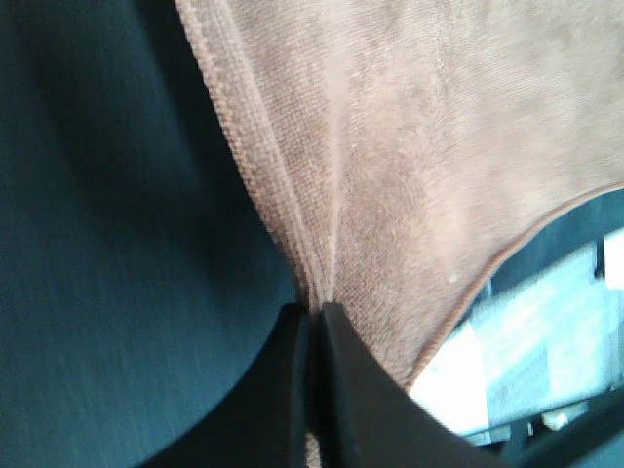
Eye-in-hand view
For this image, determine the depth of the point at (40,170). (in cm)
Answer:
12.7cm
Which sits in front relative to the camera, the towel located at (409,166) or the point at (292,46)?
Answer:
The point at (292,46)
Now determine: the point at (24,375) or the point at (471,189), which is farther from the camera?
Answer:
The point at (471,189)
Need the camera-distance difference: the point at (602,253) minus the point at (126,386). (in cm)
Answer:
17.3cm
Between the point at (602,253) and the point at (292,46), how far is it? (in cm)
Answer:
26.9cm
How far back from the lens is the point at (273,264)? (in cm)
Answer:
17.3cm
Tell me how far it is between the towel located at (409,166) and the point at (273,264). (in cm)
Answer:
7.4cm
